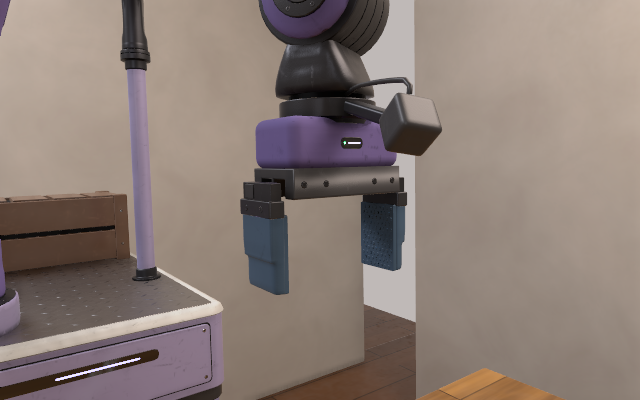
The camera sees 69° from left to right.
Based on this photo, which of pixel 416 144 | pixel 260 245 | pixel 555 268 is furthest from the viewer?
pixel 555 268

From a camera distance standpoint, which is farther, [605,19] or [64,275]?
[605,19]

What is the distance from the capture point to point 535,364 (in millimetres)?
1635

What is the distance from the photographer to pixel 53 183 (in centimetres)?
172.4

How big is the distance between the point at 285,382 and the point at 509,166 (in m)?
1.544

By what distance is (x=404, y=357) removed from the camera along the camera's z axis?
108.01 inches

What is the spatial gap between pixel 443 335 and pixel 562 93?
1062 millimetres

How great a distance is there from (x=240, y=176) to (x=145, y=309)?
4.969ft

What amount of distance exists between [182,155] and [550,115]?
1442mm

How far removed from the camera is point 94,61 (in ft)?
5.852

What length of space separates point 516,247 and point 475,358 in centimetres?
49.8

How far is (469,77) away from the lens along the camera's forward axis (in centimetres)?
177.7

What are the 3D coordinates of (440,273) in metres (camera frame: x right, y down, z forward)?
(0.508, 0.310, 1.953)

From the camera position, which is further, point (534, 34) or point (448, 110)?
point (448, 110)

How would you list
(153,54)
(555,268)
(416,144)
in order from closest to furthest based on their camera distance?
(416,144) < (555,268) < (153,54)

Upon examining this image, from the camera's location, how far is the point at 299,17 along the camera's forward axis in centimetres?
29.6

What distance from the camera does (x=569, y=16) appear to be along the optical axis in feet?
4.811

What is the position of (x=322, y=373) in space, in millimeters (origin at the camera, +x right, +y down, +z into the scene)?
(14, 947, 2526)

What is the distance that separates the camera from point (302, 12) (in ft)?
0.964

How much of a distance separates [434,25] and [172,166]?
4.078ft

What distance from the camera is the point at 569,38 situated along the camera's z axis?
147.1 centimetres

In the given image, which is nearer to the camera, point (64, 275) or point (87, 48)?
point (64, 275)

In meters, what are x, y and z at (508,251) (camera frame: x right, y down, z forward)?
(0.689, 0.188, 1.691)
